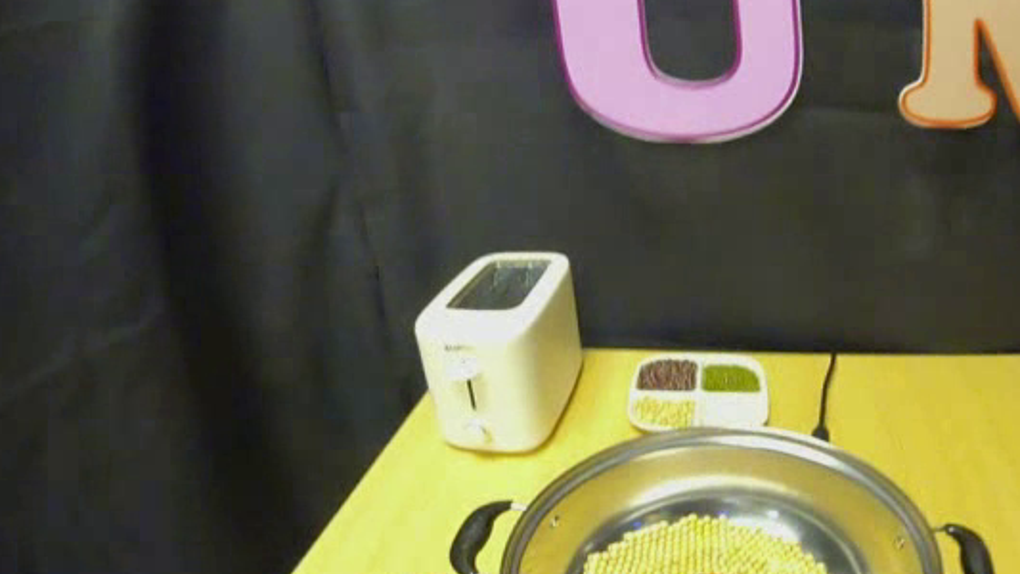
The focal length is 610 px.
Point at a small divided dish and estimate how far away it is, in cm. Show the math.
Location: (691, 391)
Edge pixels: (630, 393), (768, 393)
Apparent size = 768 − 630 = 138 px
Physical size ≈ 15.9 cm
Depth = focal length × physical size / apparent size = 610 × 15.9 / 138 = 70.3 cm
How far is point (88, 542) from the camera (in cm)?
49.5
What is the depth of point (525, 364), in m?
0.580
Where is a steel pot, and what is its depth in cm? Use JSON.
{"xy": [776, 481], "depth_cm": 40.8}
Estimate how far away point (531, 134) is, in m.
0.678
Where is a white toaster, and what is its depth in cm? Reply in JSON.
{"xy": [496, 328], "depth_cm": 57.4}
